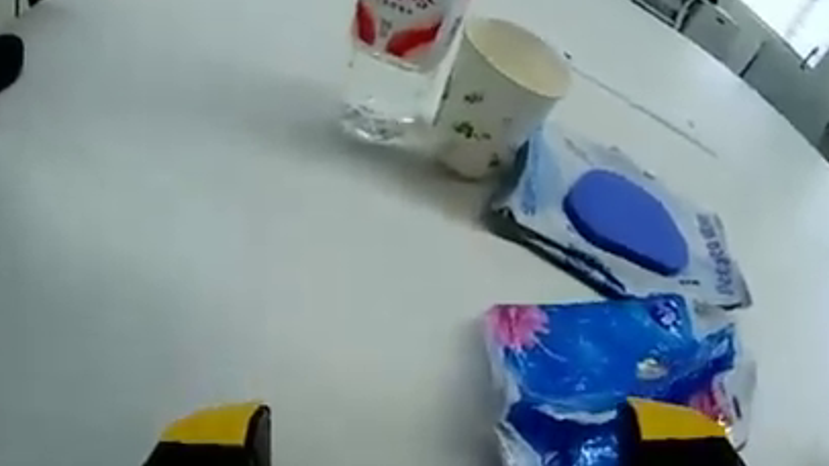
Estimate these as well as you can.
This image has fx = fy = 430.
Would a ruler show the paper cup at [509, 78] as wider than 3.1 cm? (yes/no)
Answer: Yes
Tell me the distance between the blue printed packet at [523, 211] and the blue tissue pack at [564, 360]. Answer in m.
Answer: 0.092
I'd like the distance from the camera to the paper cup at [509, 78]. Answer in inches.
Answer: 7.9
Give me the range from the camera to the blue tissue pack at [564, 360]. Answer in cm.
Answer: 18.5
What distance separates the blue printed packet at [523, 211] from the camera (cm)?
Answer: 24.6
